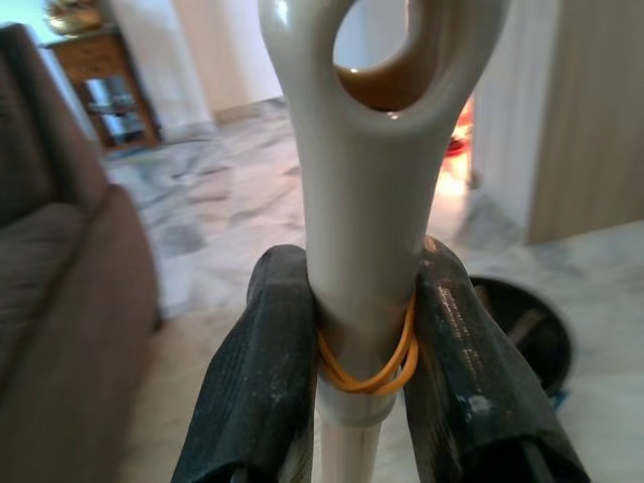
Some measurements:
Out of point (x=88, y=324) and point (x=100, y=193), which is closer in?
a. point (x=100, y=193)
b. point (x=88, y=324)

b

From the camera's point of view, is point (x=536, y=39) or point (x=389, y=310) farther away?
a. point (x=389, y=310)
b. point (x=536, y=39)

b

How far into the scene is point (x=589, y=91), counting from the camera?
a. 100.5 centimetres
b. 32.1 centimetres
c. 68.7 centimetres
d. 47.0 centimetres

a

